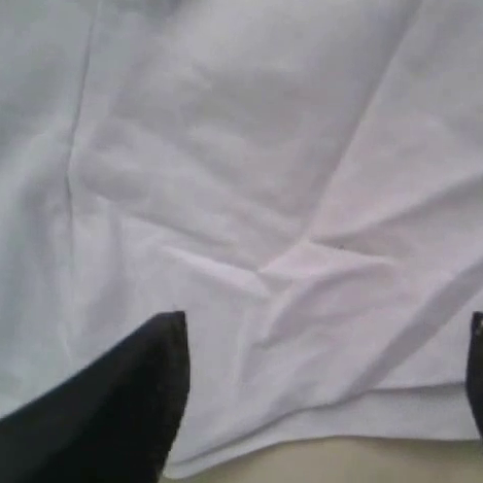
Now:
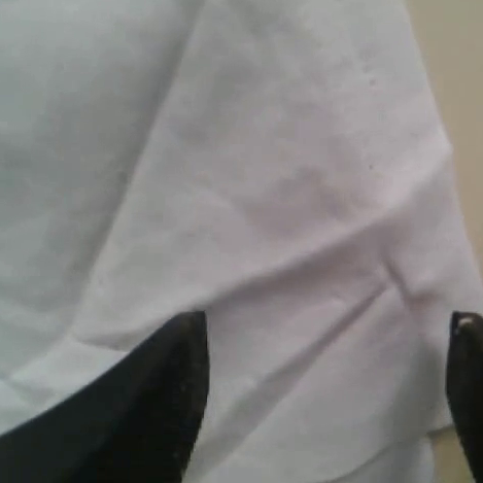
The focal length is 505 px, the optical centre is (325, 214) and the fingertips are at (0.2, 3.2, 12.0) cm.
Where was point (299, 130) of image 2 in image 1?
out of view
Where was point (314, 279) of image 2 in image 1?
out of view
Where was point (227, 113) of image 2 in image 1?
[448, 48]
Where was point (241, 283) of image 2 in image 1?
[448, 190]
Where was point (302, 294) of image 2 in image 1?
out of view
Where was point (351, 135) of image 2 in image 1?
out of view
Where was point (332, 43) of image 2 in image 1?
out of view
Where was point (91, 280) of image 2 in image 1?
[326, 191]
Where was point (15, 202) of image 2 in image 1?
[280, 126]
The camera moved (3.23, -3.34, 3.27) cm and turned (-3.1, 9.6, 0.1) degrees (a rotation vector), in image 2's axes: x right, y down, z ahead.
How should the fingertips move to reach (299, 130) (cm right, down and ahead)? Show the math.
In image 1: out of view, so can't triangulate
Depth ≈ 11.6 cm
Right of the camera = (x - centre x) × depth / focal length = (299 - 325) × 11.6 / 505 = -0.6 cm
Down from the camera = (y - centre y) × depth / focal length = (130 - 214) × 11.6 / 505 = -1.9 cm
Offset = (right, down, depth) - fingertips = (-0.6, -1.9, 11.6) - (0.2, 3.2, 12.0) = (-0.8, -5.1, -0.4) cm
If I closed now, would that point be between the fingertips? no
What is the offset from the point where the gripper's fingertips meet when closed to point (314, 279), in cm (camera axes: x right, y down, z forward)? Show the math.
In image 1: out of view, so can't triangulate
Depth ≈ 12.8 cm
Right of the camera = (x - centre x) × depth / focal length = (314 - 325) × 12.8 / 505 = -0.3 cm
Down from the camera = (y - centre y) × depth / focal length = (279 - 214) × 12.8 / 505 = 1.6 cm
Offset = (right, down, depth) - fingertips = (-0.3, 1.6, 12.8) - (0.2, 3.2, 12.0) = (-0.5, -1.6, 0.8) cm
If I closed now, would that point be between the fingertips? maybe
